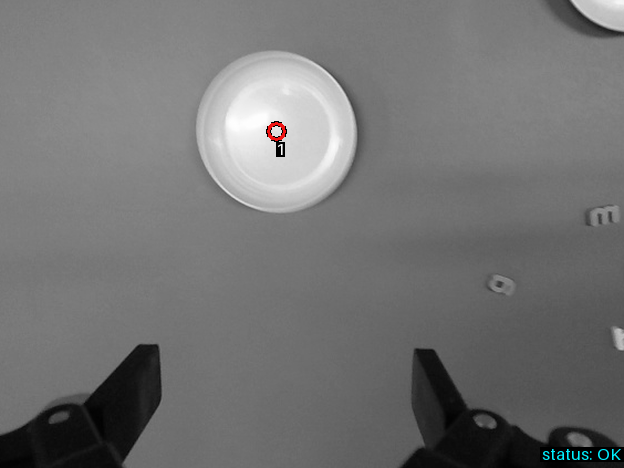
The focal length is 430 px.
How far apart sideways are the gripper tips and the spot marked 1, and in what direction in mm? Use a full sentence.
The side-to-side move that centers the gripper on the spot marked 1 is 41 millimeters left.
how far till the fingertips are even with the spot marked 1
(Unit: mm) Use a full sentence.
The along-axis distance from the fingertips to the spot marked 1 works out to 414 millimeters.
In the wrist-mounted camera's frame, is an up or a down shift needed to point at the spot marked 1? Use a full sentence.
In this camera frame, the fingers aim at the spot marked 1 once they move up.
